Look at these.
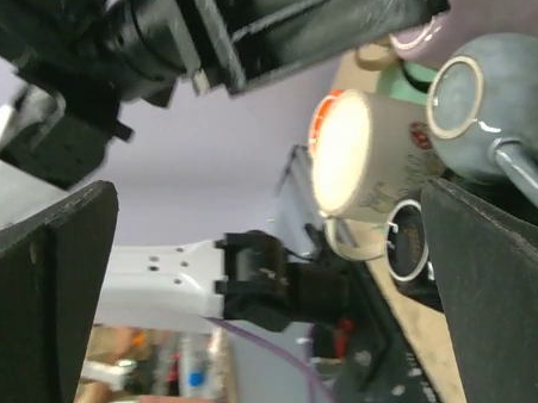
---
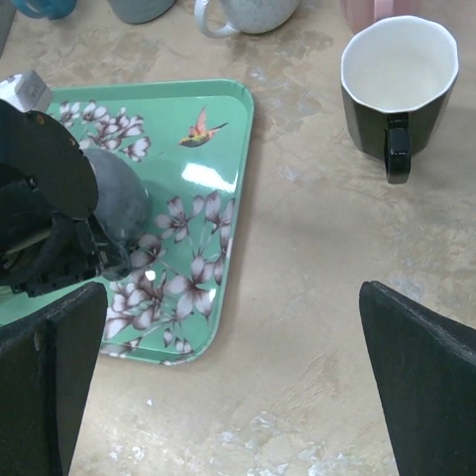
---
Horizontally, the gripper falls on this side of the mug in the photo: left
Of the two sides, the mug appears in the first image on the right.
